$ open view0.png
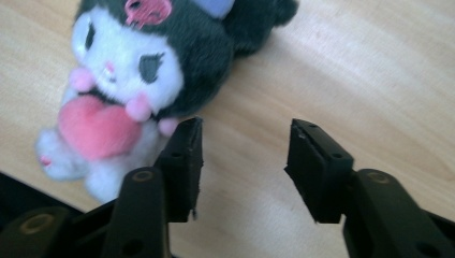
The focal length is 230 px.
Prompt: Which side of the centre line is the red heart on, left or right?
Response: left

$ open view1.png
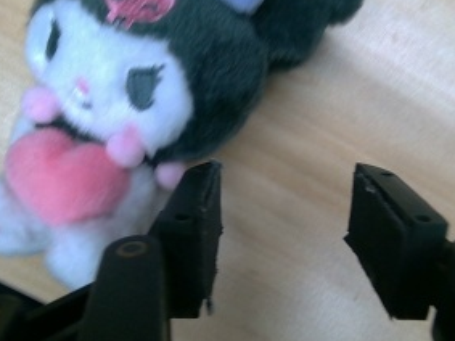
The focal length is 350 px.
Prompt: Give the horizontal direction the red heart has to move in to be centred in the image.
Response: right

